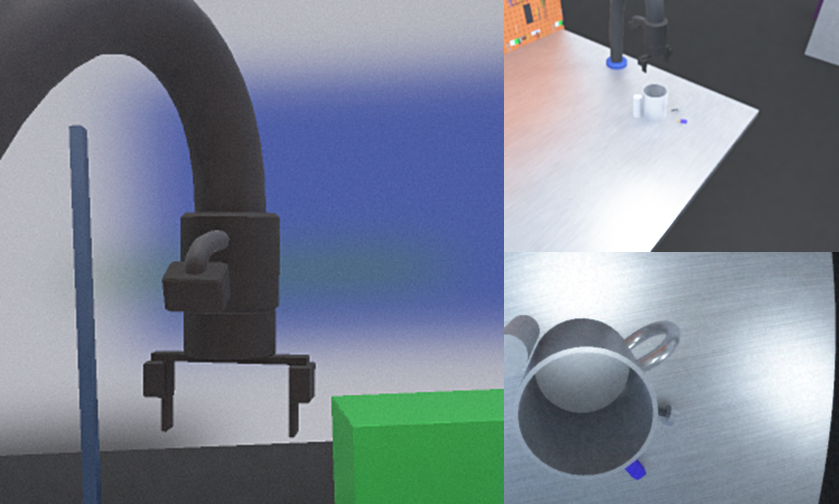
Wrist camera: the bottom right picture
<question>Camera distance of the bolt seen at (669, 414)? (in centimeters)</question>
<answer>about 31 centimeters</answer>
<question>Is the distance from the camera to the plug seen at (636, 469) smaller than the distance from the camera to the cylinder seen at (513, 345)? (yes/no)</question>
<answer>no</answer>
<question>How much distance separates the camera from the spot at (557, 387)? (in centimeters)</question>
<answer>about 29 centimeters</answer>
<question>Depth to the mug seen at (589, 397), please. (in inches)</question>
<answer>about 12 inches</answer>
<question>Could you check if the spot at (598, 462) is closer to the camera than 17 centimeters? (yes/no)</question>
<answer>no</answer>
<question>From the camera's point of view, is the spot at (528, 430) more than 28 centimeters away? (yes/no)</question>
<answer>no</answer>
